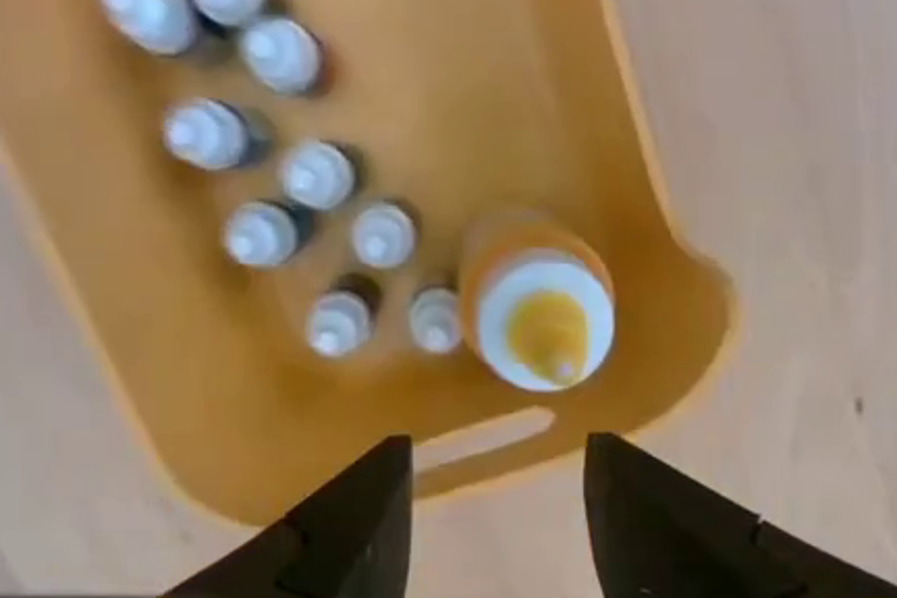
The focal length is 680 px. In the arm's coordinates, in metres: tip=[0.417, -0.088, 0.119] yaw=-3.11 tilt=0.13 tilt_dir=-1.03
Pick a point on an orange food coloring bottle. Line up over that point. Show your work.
Orange food coloring bottle: at (540, 318)
Spot straight below the gripper: (497, 310)
Gap right in the image ≈ 0.008 m
Gap up in the image ≈ 0.018 m
Image right, in the arm's axes = (cos(yaw), sin(yaw)) = (cos(-3.11), sin(-3.11)) = (-1.000, -0.032)
Image up, in the arm's axes = (-sin(yaw), cos(yaw)) = (0.032, -1.000)
Move = gap right × image right + gap up × image up = 0.008 × (-1.000, -0.032) + 0.018 × (0.032, -1.000) = (-0.007, -0.018) m
Target = tip + move = (0.417, -0.088) + (-0.007, -0.018) = (0.410, -0.106) m
Length of the move = √((-0.007)² + (-0.018)²) = 0.019 m
Already lined up (within 0.02 m)? 0.019 < 0.02, so yes
